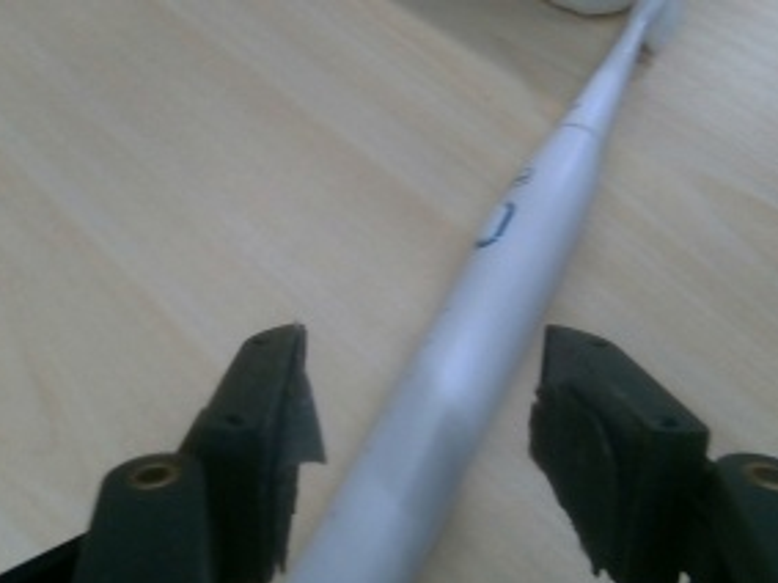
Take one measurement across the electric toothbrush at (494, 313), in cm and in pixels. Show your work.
True size ≈ 2.4 cm
Edge pixels: (451, 292), (532, 333)
Apparent size = sqrt((532 - 451)^2 + (333 - 292)^2) = 91 px
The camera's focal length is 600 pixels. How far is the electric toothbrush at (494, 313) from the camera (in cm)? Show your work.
Depth = focal length * true size / apparent size = 600 * 2.4 / 91 = 15.8 cm
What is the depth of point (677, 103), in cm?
19.7
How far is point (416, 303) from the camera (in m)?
0.174
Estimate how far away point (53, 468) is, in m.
0.161
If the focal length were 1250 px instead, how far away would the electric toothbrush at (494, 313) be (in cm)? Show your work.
Depth = focal length * true size / apparent size = 1250 * 2.4 / 91 = 33.0 cm
